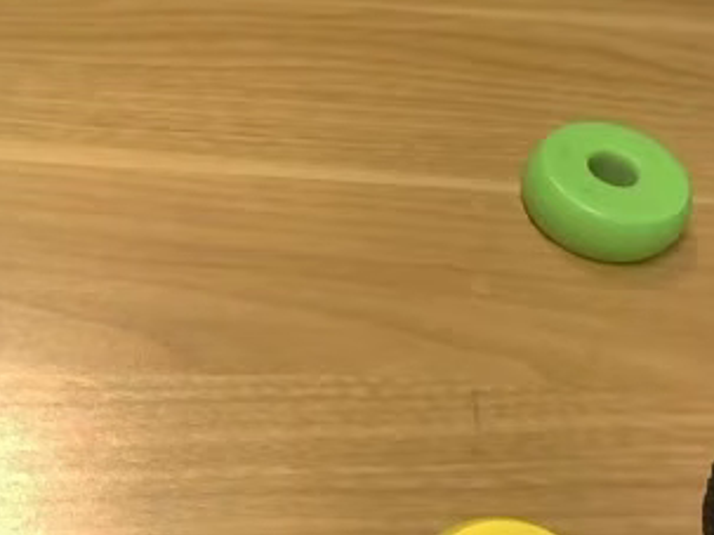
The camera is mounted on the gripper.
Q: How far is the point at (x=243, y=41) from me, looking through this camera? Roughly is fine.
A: ~356 millimeters
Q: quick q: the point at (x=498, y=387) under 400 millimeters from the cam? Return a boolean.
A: True
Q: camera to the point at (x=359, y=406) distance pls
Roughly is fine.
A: ~253 millimeters
